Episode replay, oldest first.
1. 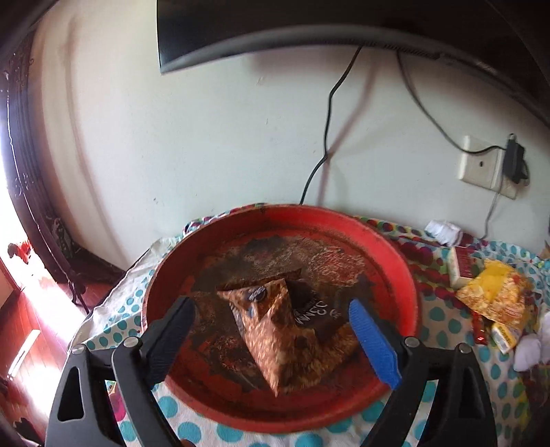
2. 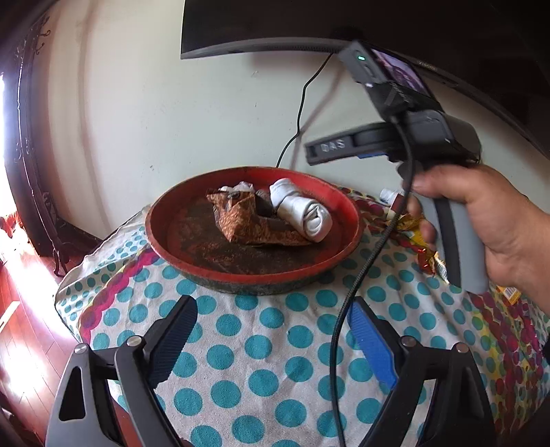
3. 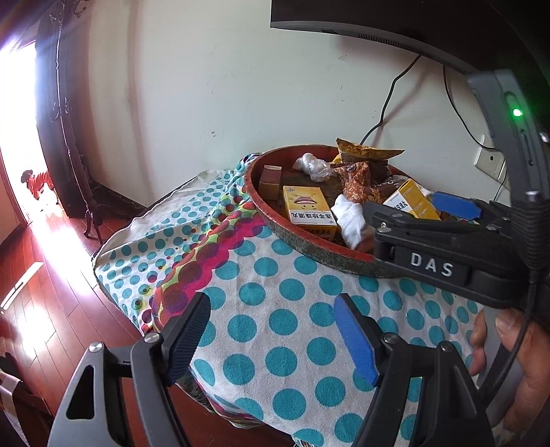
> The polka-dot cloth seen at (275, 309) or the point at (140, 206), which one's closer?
polka-dot cloth seen at (275, 309)
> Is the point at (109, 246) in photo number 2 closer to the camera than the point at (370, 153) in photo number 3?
no
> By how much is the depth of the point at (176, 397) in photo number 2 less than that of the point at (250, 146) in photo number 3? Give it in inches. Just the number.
18.2
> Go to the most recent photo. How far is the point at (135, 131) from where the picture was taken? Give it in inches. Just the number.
30.8
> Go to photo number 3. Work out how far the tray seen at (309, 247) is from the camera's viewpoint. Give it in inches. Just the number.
8.3
